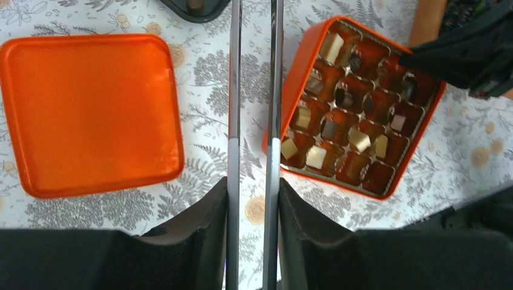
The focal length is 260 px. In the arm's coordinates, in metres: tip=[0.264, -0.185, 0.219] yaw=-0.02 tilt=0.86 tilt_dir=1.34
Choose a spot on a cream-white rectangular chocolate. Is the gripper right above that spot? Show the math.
Cream-white rectangular chocolate: pixel (316, 154)
Spot straight below the gripper: (220, 155)
Error right in the image ~ 0.123 m
Error up in the image ~ 0.003 m
Image right, in the arm's axes = (cos(yaw), sin(yaw)) = (cos(-0.02), sin(-0.02)) = (1.000, -0.020)
Image up, in the arm's axes = (-sin(yaw), cos(yaw)) = (0.020, 1.000)
Move = error right * image right + error up * image up = 0.123 * (1.000, -0.020) + 0.003 * (0.020, 1.000) = (0.123, 0.001) m
Goal = tip + move = (0.264, -0.185) + (0.123, 0.001) = (0.387, -0.184) m
Distance to move = sqrt(0.123**2 + 0.001**2) = 0.123 m
Lined up (within 0.02 m)? 0.123 >= 0.02, so no
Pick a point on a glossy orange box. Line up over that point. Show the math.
Glossy orange box: pixel (366, 173)
Spot straight below the gripper: (220, 155)
Error right in the image ~ 0.197 m
Error up in the image ~ -0.024 m
Image right, in the arm's axes = (cos(yaw), sin(yaw)) = (cos(-0.02), sin(-0.02)) = (1.000, -0.020)
Image up, in the arm's axes = (-sin(yaw), cos(yaw)) = (0.020, 1.000)
Move = error right * image right + error up * image up = 0.197 * (1.000, -0.020) + (-0.024) * (0.020, 1.000) = (0.197, -0.028) m
Goal = tip + move = (0.264, -0.185) + (0.197, -0.028) = (0.461, -0.213) m
Distance to move = sqrt(0.197**2 + (-0.028)**2) = 0.199 m
Lined up to begin with (within 0.02 m)? 0.199 >= 0.02, so no
